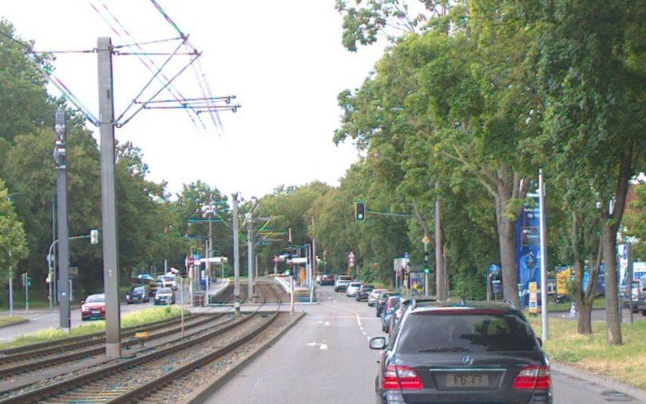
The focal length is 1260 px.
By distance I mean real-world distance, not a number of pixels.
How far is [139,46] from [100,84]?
132cm

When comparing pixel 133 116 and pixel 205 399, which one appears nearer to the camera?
pixel 205 399

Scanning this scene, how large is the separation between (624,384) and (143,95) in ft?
49.8

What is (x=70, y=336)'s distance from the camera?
42940mm

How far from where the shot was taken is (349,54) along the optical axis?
47092 mm

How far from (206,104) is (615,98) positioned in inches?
454

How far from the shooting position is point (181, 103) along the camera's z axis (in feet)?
101

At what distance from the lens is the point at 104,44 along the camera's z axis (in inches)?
1228

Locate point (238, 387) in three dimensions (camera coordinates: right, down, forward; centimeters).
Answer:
(-141, 296, 2106)

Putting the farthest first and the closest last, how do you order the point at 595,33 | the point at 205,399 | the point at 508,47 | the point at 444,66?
the point at 508,47, the point at 444,66, the point at 595,33, the point at 205,399

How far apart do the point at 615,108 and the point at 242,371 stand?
28.8ft

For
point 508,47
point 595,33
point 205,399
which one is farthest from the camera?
point 508,47

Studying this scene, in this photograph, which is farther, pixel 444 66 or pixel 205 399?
pixel 444 66

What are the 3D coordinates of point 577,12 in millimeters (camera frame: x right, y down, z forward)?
(4388, -3106, 21704)

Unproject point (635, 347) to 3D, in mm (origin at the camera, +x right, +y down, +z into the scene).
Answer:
(6595, 2917, 26192)

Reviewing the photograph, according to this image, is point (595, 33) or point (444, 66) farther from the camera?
point (444, 66)

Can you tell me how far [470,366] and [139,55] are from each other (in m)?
21.6

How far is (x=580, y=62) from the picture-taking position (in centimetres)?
2077

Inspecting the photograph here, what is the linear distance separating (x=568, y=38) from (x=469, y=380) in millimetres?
11530

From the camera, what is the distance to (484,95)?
27.3 meters

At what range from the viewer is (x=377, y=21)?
1793 inches

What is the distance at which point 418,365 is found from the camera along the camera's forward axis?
1156 cm

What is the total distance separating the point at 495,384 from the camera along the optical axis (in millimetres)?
11487
